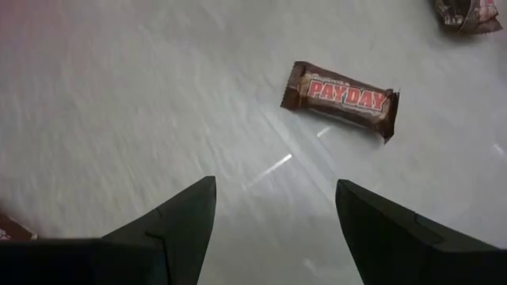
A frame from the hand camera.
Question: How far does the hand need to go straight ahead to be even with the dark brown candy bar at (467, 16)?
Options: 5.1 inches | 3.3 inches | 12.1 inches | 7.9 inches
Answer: 5.1 inches

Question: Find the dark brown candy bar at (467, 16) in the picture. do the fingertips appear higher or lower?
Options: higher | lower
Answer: lower

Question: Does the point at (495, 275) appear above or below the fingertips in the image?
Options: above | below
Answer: below

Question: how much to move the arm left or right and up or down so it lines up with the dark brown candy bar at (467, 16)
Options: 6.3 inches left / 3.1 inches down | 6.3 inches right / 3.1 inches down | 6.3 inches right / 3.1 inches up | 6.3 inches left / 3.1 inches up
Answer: 6.3 inches right / 3.1 inches up

